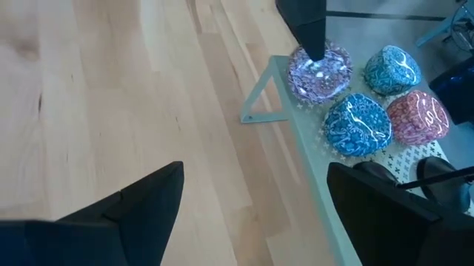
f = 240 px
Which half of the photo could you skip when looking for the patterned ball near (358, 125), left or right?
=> left
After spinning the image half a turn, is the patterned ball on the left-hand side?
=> yes
